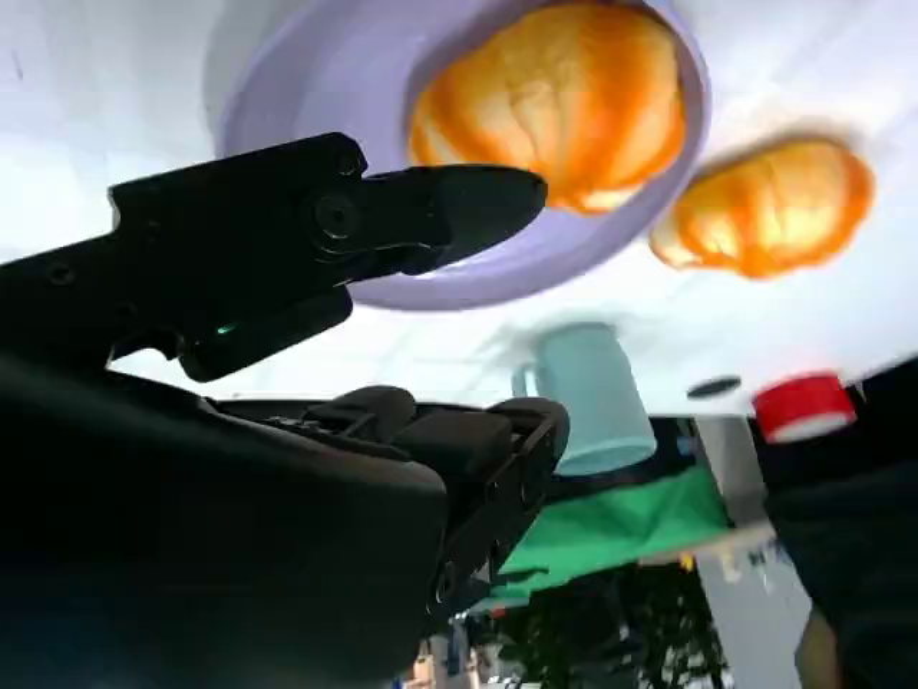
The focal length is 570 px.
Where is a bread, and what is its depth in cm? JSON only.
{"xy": [552, 98], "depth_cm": 18.0}
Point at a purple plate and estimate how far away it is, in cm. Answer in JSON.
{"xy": [289, 86], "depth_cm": 20.0}
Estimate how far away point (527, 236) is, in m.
0.307
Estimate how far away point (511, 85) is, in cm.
18.1
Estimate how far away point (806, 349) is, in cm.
52.8
